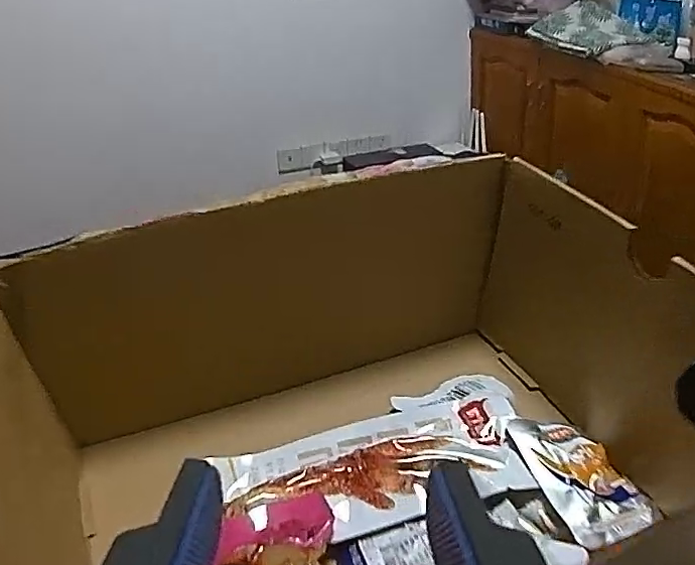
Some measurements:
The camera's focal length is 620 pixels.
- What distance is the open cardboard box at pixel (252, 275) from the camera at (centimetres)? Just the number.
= 32.8
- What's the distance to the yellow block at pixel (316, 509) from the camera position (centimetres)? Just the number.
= Not in frame
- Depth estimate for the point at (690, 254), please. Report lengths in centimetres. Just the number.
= 143.9
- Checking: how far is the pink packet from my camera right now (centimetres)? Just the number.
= 25.5
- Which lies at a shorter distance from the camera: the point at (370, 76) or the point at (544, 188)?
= point at (544, 188)
